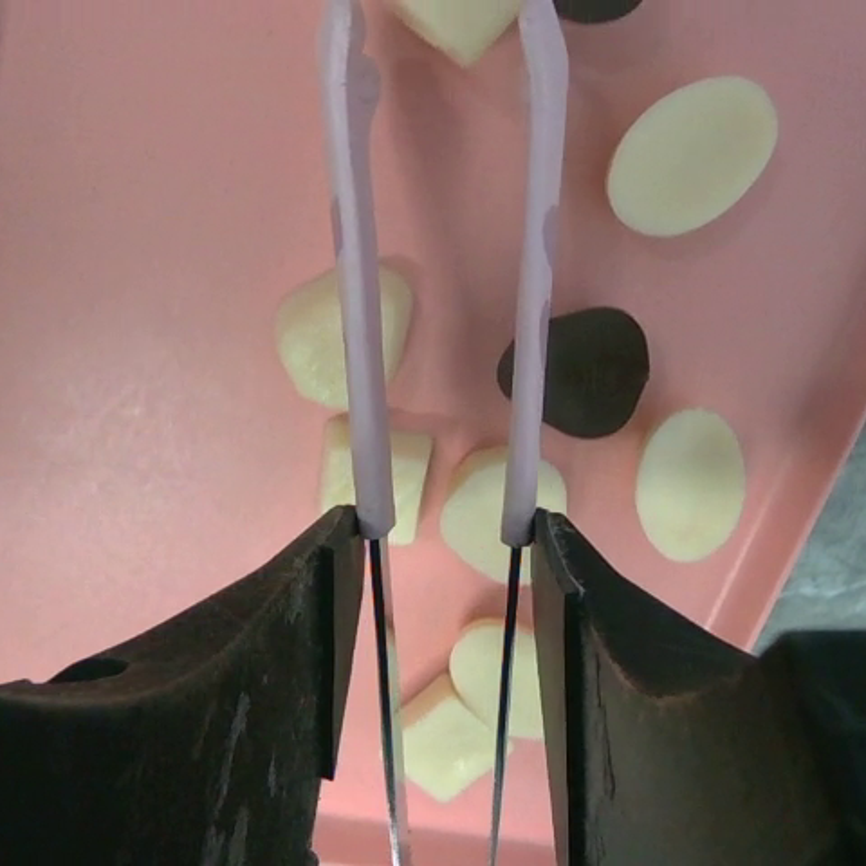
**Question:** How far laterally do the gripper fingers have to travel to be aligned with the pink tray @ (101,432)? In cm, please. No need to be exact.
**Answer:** Maybe 8 centimetres left.

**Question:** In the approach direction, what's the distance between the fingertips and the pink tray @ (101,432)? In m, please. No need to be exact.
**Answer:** 0.04 metres more.

